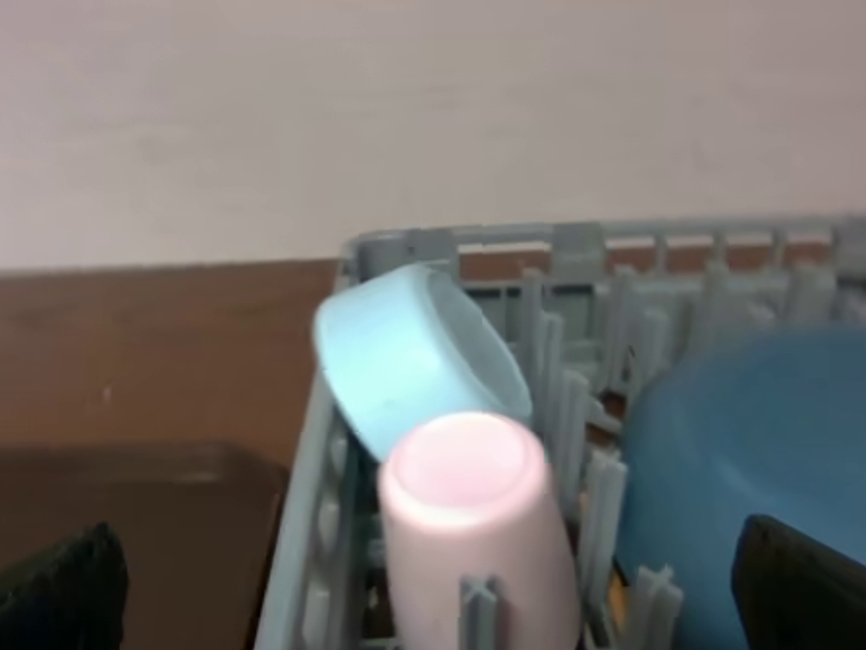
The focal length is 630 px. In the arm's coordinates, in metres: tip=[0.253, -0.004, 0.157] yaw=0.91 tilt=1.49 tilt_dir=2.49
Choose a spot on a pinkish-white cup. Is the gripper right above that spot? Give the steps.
Pinkish-white cup: pixel (469, 521)
Spot straight below the gripper: below the picture
Error right in the picture ≈ 0.012 m
Error up in the picture ≈ 0.074 m
Picture right, in the arm's axes = (cos(yaw), sin(yaw)) = (cos(0.91), sin(0.91)) = (0.614, 0.790)
Picture up, in the arm's axes = (-sin(yaw), cos(yaw)) = (-0.790, 0.614)
Move = error right · picture right + error up · picture up = 0.012 · (0.614, 0.790) + 0.074 · (-0.790, 0.614) = (-0.051, 0.055) m
New position = tip + move = (0.253, -0.004) + (-0.051, 0.055) = (0.202, 0.051) m
Distance to move = √((-0.051)² + 0.055²) = 0.075 m
Lined up (within 0.02 m)? 0.075 ≥ 0.02, so no
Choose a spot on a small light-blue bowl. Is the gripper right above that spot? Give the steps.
Small light-blue bowl: pixel (421, 348)
Spot straight below the gripper: below the picture
Error right in the picture ≈ -0.001 m
Error up in the picture ≈ 0.153 m
Picture right, in the arm's axes = (cos(yaw), sin(yaw)) = (cos(0.91), sin(0.91)) = (0.614, 0.790)
Picture up, in the arm's axes = (-sin(yaw), cos(yaw)) = (-0.790, 0.614)
Move = error right · picture right + error up · picture up = -0.001 · (0.614, 0.790) + 0.153 · (-0.790, 0.614) = (-0.121, 0.093) m
New position = tip + move = (0.253, -0.004) + (-0.121, 0.093) = (0.132, 0.089) m
Distance to move = √((-0.121)² + 0.093²) = 0.153 m
Lined up (within 0.02 m)? 0.153 ≥ 0.02, so no
